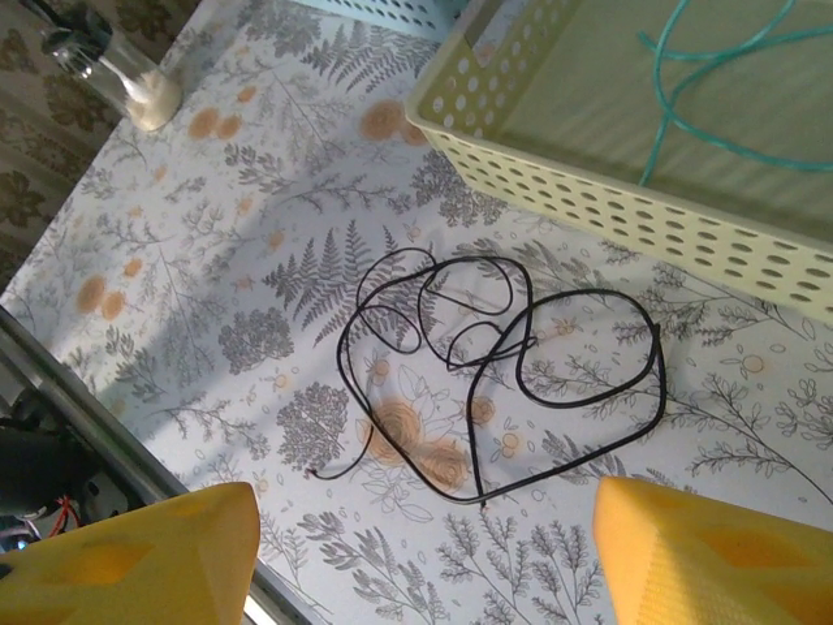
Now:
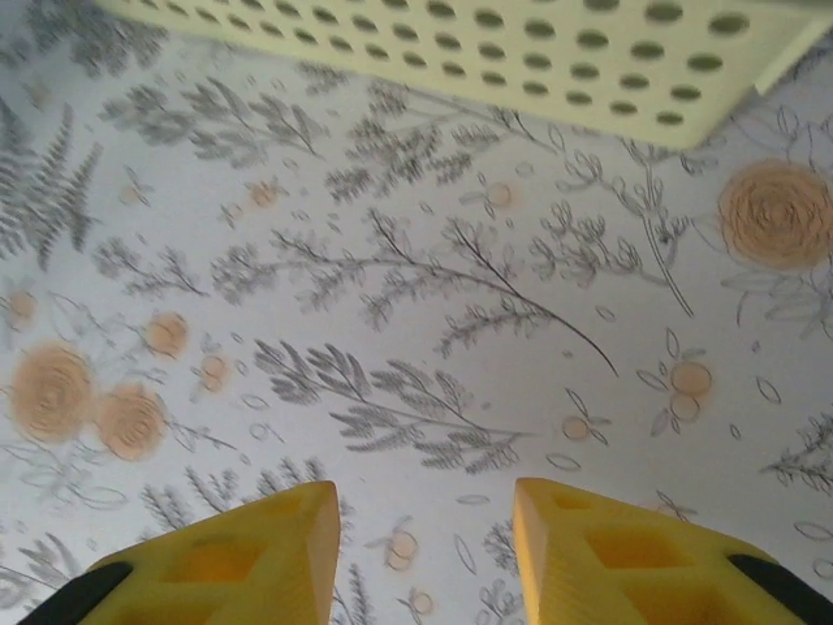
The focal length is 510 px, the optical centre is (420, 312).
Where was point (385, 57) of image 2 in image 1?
[679, 255]
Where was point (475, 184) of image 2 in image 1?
[734, 351]
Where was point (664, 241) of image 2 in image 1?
out of view
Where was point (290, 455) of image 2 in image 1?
[560, 518]
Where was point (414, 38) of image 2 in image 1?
[711, 253]
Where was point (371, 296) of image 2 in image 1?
[639, 417]
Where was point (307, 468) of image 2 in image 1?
[572, 532]
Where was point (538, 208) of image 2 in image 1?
[786, 380]
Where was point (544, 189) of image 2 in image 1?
[793, 366]
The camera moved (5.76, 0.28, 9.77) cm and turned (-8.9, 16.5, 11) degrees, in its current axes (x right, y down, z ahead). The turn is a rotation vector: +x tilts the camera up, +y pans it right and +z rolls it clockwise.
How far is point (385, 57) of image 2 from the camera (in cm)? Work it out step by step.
Same point in image 1: (679, 255)
Lens distortion: small
Corrected for the turn = (679, 255) rotated by (8.9, -16.5, -11) degrees = (498, 149)
Parallax in x = 498 - 385 = 113 px
Pixels from centre = 498 - 420 = 78 px
Depth = (focal length · move right - pixels from centre · move ahead) / parallax = (510 · 5.76 - 78 · 9.77) / 113 = (2937.6 - 762.06) / 113 = 2175.54 / 113 = 19.3 cm
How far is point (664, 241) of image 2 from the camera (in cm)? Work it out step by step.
Same point in image 1: out of view, so can't triangulate
Depth by eye ≈ 18.0 cm
